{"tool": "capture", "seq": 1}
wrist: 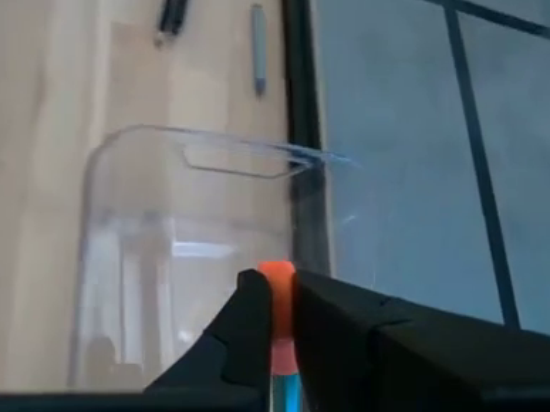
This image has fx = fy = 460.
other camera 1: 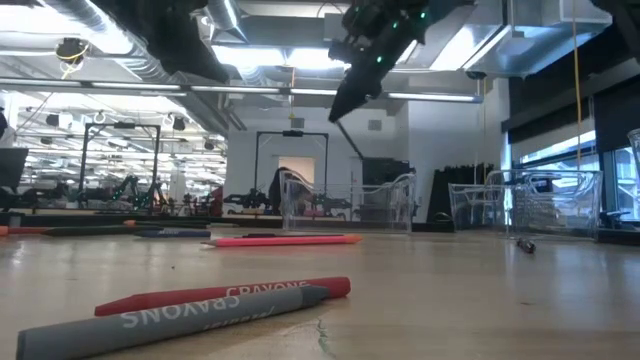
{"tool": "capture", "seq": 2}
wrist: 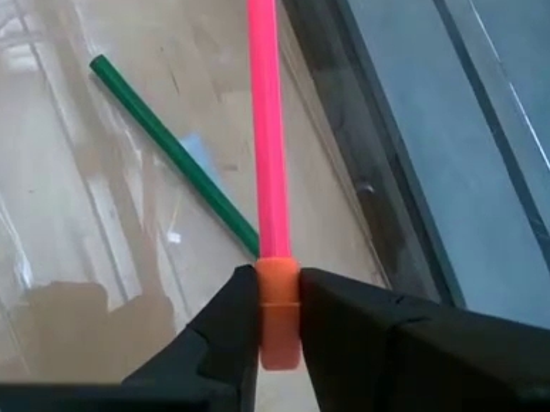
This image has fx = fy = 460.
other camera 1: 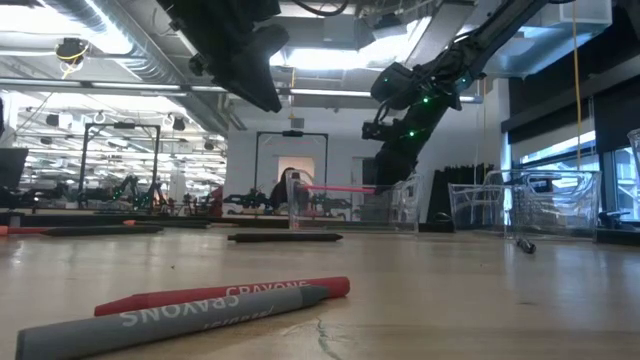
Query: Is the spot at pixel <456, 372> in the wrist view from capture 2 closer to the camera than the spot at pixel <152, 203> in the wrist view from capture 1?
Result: yep
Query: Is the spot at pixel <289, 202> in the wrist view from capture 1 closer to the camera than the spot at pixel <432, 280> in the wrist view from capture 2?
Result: nope
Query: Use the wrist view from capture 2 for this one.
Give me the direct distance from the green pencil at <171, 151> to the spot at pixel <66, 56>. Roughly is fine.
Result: around 6 centimeters
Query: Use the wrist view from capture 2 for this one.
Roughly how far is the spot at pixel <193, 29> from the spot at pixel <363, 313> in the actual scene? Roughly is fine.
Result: around 17 centimeters
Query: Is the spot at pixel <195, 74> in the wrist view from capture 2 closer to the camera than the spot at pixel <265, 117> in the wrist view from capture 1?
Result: yep
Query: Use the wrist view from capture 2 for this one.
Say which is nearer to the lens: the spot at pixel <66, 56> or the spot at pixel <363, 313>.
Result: the spot at pixel <363, 313>
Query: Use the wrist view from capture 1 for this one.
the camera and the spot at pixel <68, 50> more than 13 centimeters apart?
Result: yep
